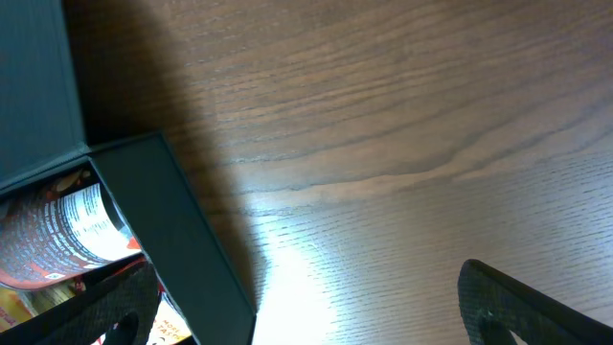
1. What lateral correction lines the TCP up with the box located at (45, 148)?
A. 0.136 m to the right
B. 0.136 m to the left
B. 0.136 m to the left
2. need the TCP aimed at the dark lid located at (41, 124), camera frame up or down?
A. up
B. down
A. up
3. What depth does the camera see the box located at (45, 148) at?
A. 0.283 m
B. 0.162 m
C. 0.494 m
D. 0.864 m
B. 0.162 m
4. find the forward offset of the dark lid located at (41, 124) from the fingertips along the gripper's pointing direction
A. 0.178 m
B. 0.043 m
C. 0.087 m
C. 0.087 m
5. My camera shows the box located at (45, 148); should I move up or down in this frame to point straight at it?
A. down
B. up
B. up
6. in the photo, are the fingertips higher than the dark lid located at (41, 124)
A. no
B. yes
A. no
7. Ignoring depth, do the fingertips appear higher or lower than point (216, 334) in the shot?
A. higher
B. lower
A. higher
